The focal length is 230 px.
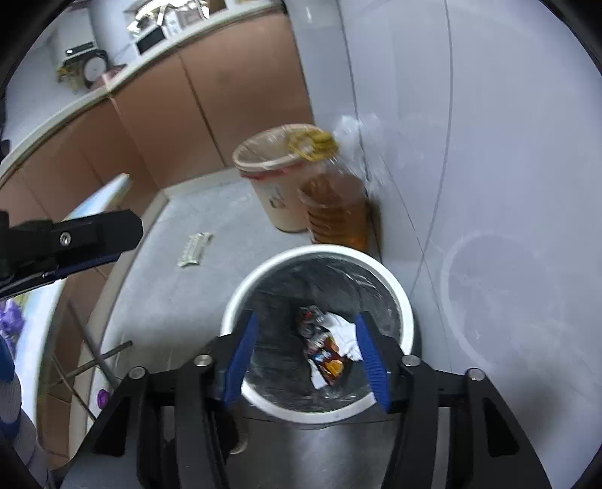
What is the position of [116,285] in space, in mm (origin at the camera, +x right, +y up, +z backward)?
(-847, -128, -773)

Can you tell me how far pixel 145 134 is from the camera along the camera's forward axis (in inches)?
31.92

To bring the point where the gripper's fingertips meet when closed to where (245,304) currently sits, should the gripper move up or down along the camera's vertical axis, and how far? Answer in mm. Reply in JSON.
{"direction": "down", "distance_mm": 34}

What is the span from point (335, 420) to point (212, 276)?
636 millimetres

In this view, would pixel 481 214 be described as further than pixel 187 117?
No

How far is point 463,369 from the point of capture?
0.483 ft

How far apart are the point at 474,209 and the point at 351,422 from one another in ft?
1.503

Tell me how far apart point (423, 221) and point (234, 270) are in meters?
0.603

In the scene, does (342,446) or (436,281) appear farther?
(342,446)

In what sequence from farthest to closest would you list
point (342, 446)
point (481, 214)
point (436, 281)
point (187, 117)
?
1. point (187, 117)
2. point (342, 446)
3. point (436, 281)
4. point (481, 214)

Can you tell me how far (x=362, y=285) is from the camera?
34.6 cm

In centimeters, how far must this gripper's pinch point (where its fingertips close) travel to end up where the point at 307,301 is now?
29.5

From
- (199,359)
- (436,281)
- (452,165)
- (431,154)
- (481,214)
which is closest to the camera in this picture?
(199,359)

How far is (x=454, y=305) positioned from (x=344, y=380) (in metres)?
0.261

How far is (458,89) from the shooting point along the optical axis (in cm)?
10.0

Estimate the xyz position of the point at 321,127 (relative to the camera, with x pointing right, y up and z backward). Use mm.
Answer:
(49, 435, -692)

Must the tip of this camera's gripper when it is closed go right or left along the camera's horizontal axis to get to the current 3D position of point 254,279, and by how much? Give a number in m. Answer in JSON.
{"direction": "left", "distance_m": 0.077}

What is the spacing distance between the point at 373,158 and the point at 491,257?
1.539 feet

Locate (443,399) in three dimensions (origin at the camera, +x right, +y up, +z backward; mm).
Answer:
(46, -48, -57)

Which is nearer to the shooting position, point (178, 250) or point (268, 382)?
point (268, 382)

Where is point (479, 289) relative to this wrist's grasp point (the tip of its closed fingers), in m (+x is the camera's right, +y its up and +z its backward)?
(0.122, 0.014, -0.001)

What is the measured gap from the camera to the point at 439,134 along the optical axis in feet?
0.508

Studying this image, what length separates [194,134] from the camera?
852mm

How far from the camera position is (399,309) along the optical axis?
26.9 cm

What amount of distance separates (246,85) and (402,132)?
2.478ft

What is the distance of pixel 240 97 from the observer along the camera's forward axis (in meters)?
0.736

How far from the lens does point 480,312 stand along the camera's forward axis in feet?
0.422
